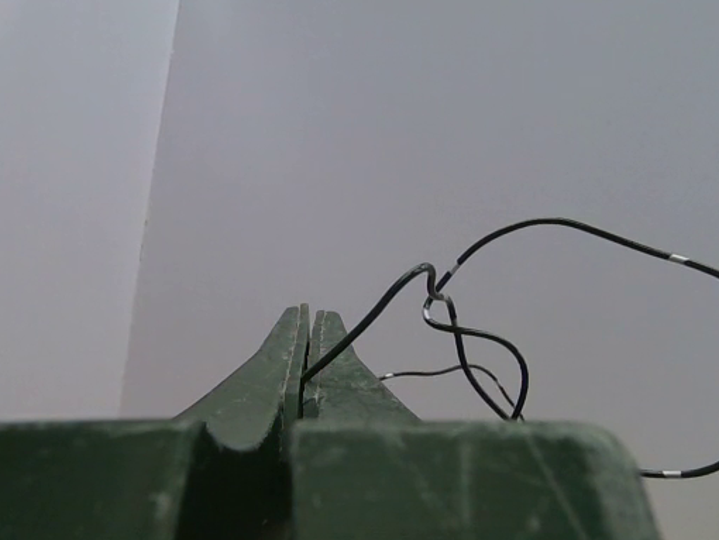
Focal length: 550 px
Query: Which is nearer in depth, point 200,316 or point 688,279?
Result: point 688,279
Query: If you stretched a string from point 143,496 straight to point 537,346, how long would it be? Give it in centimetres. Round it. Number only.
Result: 62
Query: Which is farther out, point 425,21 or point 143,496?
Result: point 425,21
